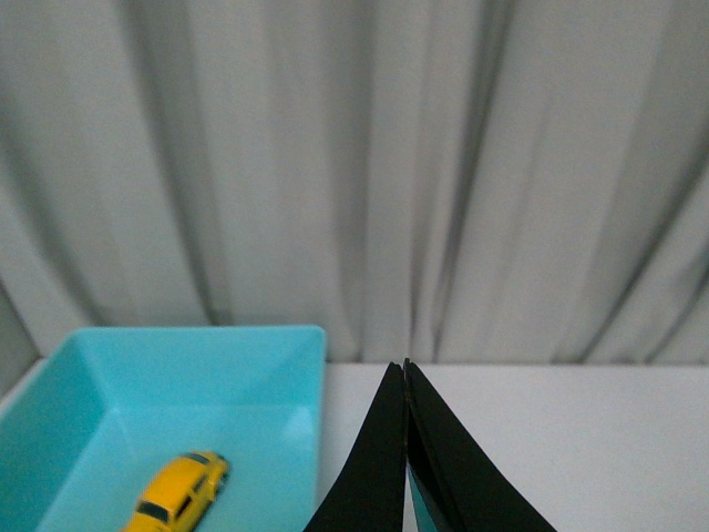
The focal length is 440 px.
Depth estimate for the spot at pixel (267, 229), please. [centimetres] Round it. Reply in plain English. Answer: Measured from the camera, the spot at pixel (267, 229) is 41 cm away.
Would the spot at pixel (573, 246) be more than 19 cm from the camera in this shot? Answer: Yes
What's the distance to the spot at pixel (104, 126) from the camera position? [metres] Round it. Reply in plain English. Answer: The camera is separated from the spot at pixel (104, 126) by 0.35 m.
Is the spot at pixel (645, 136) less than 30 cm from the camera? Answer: No
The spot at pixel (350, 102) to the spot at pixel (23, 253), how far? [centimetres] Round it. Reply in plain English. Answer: The distance of the spot at pixel (350, 102) from the spot at pixel (23, 253) is about 34 cm.
